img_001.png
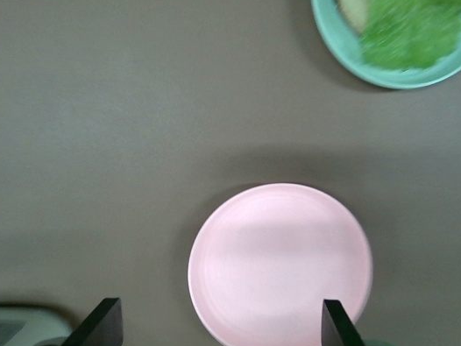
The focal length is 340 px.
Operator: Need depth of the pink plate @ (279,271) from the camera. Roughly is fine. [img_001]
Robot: around 385 mm
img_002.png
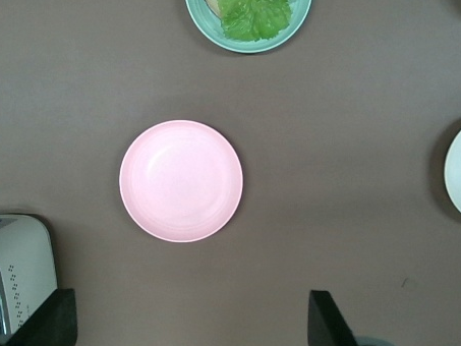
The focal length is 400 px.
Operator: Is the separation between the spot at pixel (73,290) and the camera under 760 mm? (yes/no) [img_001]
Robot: yes
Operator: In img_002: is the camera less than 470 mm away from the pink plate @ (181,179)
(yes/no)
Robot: no
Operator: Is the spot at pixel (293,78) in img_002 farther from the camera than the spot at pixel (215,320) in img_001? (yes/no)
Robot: yes
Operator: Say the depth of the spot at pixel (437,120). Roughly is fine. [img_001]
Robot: around 375 mm
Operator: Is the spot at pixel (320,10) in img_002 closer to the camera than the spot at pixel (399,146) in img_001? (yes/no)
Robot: no
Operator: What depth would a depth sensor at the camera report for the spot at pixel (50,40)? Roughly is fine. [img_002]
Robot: around 620 mm
